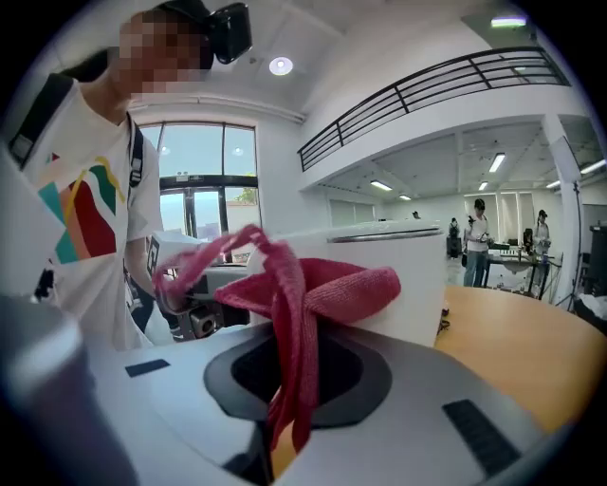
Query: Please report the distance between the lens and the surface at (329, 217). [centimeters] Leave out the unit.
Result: 496.0
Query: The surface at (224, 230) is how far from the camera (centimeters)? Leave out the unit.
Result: 347.3
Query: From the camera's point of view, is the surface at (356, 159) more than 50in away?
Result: Yes
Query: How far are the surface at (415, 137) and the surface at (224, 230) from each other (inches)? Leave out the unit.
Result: 172.7
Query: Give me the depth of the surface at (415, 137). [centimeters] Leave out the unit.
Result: 147.3
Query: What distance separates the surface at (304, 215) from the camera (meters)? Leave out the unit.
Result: 4.368
